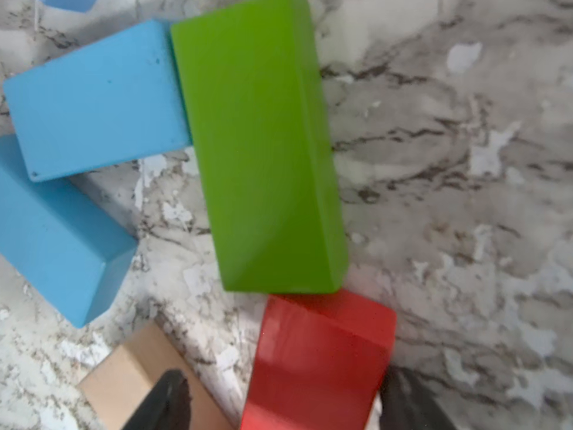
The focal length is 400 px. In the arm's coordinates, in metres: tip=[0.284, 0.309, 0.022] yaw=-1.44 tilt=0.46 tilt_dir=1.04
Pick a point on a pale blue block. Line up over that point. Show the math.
Pale blue block: at (98, 110)
Going straight down, the gripper lands at: (278, 394)
Gap right in the picture ~ -0.050 m
Gap up in the picture ~ 0.063 m
Picture right, in the arm's axes = (cos(yaw), sin(yaw)) = (cos(-1.44), sin(-1.44)) = (0.130, -0.991)
Picture up, in the arm's axes = (-sin(yaw), cos(yaw)) = (0.991, 0.130)
Move = gap right * picture right + gap up * picture up = -0.050 * (0.130, -0.991) + 0.063 * (0.991, 0.130) = (0.056, 0.058) m
New position = tip + move = (0.284, 0.309) + (0.056, 0.058) = (0.340, 0.367) m
Distance to move = sqrt(0.056**2 + 0.058**2) = 0.081 m
Lined up before the move (within 0.02 m)? 0.081 >= 0.02, so no
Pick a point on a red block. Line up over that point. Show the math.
Red block: at (325, 345)
Going straight down, the gripper lands at: (278, 394)
Gap right in the picture ~ 0.011 m
Gap up in the picture ~ 0.015 m
Picture right, in the arm's axes = (cos(yaw), sin(yaw)) = (cos(-1.44), sin(-1.44)) = (0.130, -0.991)
Picture up, in the arm's axes = (-sin(yaw), cos(yaw)) = (0.991, 0.130)
Move = gap right * picture right + gap up * picture up = 0.011 * (0.130, -0.991) + 0.015 * (0.991, 0.130) = (0.016, -0.009) m
New position = tip + move = (0.284, 0.309) + (0.016, -0.009) = (0.300, 0.300) m
Distance to move = sqrt(0.016**2 + (-0.009)**2) = 0.018 m
Lined up before the move (within 0.02 m)? 0.018 < 0.02, so yes
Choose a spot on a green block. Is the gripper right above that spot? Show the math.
Green block: at (247, 61)
Going straight down, the gripper lands at: (278, 394)
Gap right in the picture ~ -0.007 m
Gap up in the picture ~ 0.074 m
Picture right, in the arm's axes = (cos(yaw), sin(yaw)) = (cos(-1.44), sin(-1.44)) = (0.130, -0.991)
Picture up, in the arm's axes = (-sin(yaw), cos(yaw)) = (0.991, 0.130)
Move = gap right * picture right + gap up * picture up = -0.007 * (0.130, -0.991) + 0.074 * (0.991, 0.130) = (0.072, 0.017) m
New position = tip + move = (0.284, 0.309) + (0.072, 0.017) = (0.356, 0.326) m
Distance to move = sqrt(0.072**2 + 0.017**2) = 0.074 m
Lined up (within 0.02 m)? 0.074 >= 0.02, so no
